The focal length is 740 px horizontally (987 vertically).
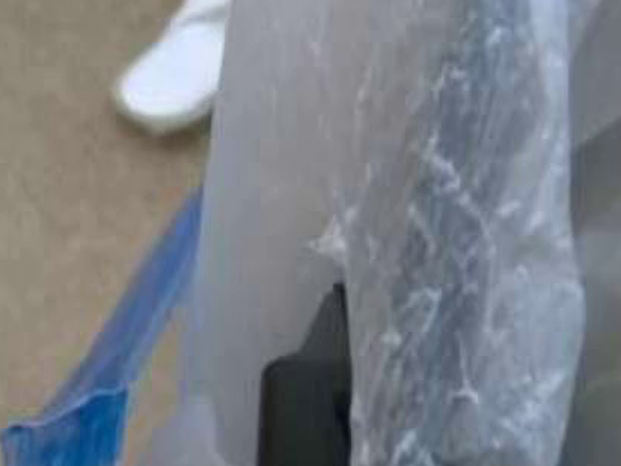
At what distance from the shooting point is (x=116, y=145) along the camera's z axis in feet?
2.110

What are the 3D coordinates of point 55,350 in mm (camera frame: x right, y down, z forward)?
(-188, 65, 530)

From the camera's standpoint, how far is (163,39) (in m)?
0.710

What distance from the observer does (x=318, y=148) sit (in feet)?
0.449

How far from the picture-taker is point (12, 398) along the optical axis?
0.506 m

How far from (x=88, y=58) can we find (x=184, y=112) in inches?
5.04

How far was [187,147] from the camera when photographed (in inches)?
25.60

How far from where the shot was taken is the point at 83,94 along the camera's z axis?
2.201 feet

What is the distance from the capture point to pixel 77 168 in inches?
24.62

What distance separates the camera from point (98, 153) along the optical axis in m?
0.636

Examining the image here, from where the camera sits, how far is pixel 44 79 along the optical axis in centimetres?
67.6

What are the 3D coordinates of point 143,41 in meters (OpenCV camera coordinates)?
(-0.160, -0.136, 0.717)

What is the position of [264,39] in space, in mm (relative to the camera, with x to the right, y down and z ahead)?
(-10, -30, 156)
